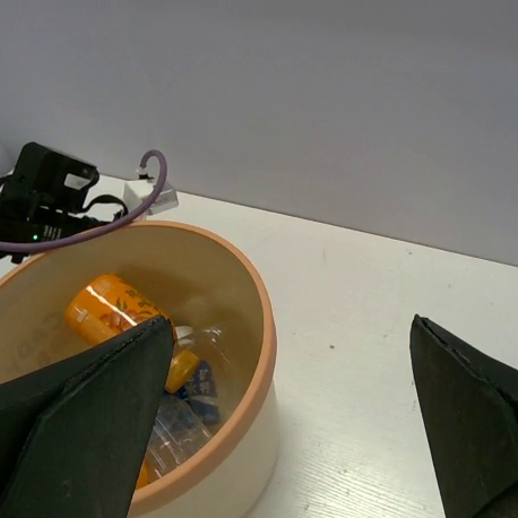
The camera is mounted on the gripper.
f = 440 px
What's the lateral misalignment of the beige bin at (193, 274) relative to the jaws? 10 cm left
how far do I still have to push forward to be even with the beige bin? roughly 19 cm
